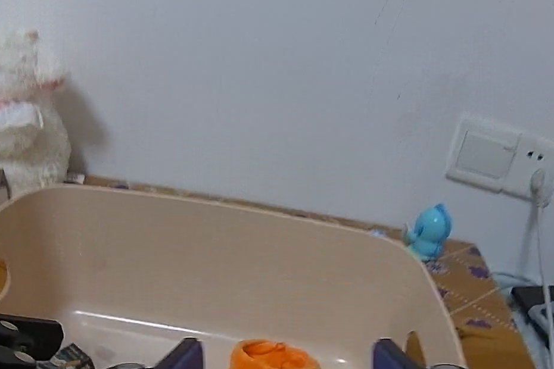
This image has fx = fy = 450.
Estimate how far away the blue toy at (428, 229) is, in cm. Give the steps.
Physical size ≈ 4.6 cm
Edges: (415, 219), (445, 242)
Size in the image = √((445 − 415)² + (242 − 219)²) = 38 px
Distance from the camera = focal length × physical size ÷ size in the image = 450 × 4.6 ÷ 38 = 54.5 cm
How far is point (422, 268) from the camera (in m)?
0.283
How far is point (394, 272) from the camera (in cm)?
30.9
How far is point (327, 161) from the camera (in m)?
0.570
